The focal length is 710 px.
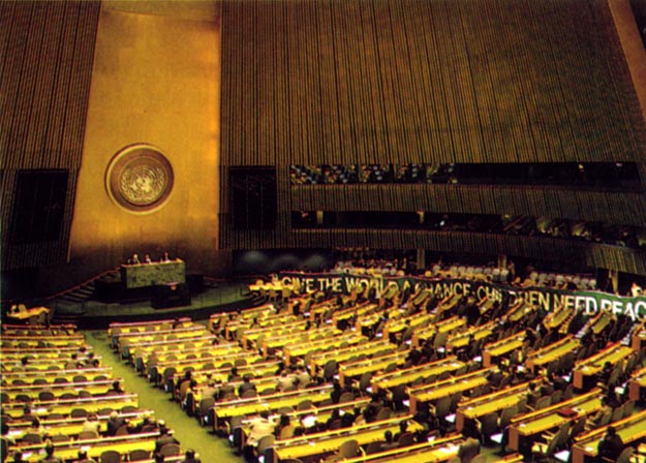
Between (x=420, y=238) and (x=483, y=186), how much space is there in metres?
3.39

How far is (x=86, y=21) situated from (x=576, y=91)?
16842 millimetres

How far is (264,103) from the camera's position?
27.9 m

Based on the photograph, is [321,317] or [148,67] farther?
[148,67]

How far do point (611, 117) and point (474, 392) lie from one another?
516 inches

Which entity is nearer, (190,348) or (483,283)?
(190,348)

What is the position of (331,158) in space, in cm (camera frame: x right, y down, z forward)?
(33, -290, 2808)

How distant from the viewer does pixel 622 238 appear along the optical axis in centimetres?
2327

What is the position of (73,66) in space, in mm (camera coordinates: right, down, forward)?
(-8373, -5542, 23734)

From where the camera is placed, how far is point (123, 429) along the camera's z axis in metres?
11.5

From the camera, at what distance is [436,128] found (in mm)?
27844

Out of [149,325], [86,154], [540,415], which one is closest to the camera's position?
[540,415]

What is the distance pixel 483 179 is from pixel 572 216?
499cm

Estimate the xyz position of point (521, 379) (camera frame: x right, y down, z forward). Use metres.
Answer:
(4.04, 3.02, 14.36)

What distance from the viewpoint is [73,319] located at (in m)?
22.8

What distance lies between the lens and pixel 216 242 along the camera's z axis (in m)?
28.7

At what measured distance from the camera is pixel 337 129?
2816 centimetres

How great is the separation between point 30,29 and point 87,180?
643cm

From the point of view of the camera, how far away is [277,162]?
91.5 feet

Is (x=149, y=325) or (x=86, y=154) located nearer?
(x=149, y=325)

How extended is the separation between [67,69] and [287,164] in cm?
883

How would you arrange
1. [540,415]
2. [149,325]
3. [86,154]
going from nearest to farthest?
[540,415] → [149,325] → [86,154]

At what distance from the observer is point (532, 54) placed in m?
25.5
